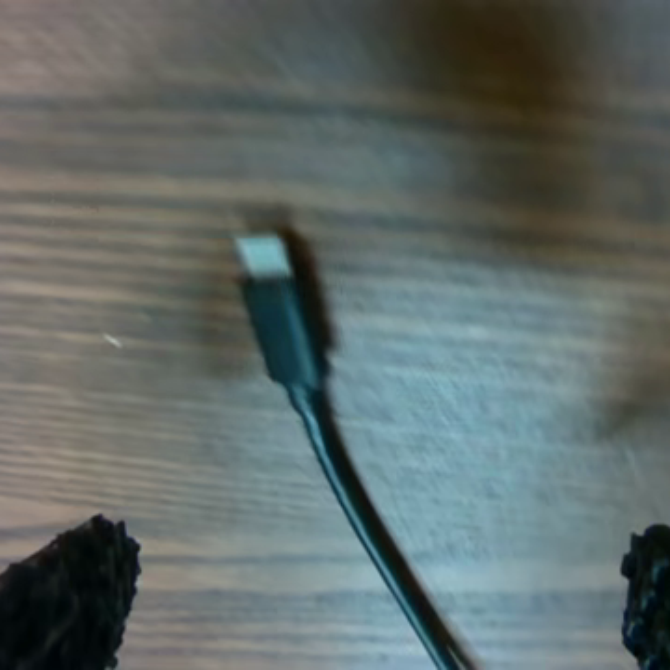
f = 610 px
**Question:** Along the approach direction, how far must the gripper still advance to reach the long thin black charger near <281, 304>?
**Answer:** 2.2 cm along the approach axis.

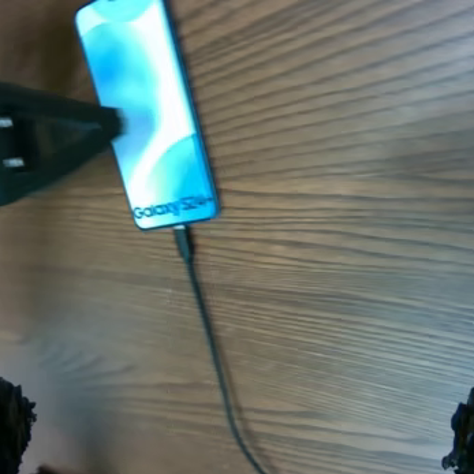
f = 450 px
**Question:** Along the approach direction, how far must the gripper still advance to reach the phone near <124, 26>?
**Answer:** 24.2 cm along the approach axis.

